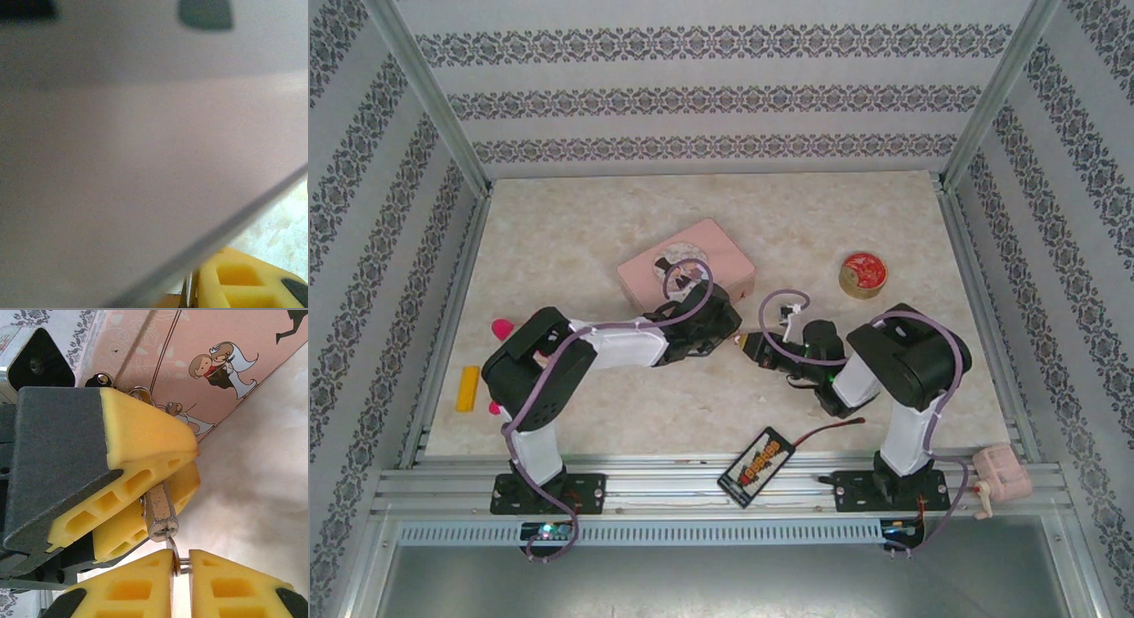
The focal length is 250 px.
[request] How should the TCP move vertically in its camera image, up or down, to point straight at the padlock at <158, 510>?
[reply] up
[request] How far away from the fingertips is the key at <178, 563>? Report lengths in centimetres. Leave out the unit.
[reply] 0.2
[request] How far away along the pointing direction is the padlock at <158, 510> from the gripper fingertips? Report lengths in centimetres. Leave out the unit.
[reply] 1.0
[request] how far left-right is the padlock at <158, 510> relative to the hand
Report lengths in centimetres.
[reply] 0.9 to the left
